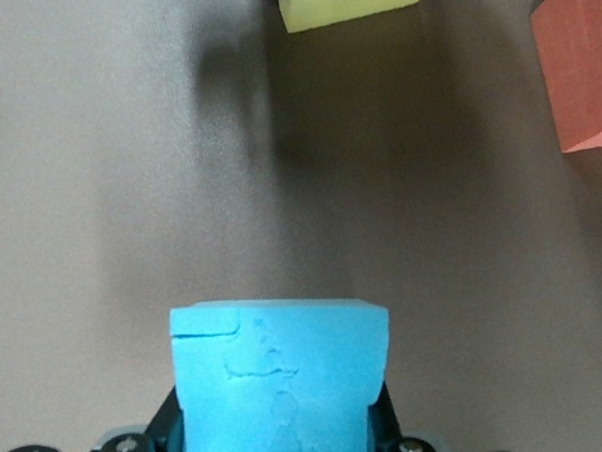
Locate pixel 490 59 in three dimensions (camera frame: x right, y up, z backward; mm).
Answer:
(81, 71, -208)

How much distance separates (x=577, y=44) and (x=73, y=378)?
0.759ft

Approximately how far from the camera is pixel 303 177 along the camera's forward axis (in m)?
0.200

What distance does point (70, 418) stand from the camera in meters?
0.187

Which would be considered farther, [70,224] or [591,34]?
[70,224]

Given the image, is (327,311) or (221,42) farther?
(221,42)

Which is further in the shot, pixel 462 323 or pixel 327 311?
pixel 462 323

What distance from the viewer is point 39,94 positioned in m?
0.201

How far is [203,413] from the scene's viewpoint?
0.130 metres

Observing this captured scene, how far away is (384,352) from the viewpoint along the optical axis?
0.446 ft

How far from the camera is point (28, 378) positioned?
189 millimetres

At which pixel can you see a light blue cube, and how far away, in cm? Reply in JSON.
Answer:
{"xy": [278, 412], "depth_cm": 13.2}

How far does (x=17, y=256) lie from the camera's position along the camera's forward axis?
0.194 metres

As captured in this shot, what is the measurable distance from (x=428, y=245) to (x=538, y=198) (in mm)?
51

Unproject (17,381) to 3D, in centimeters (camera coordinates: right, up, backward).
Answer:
(-10.9, -6.0, -18.8)

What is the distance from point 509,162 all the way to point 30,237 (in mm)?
197

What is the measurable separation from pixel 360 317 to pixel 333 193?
0.074 metres

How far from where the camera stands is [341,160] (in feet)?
0.659
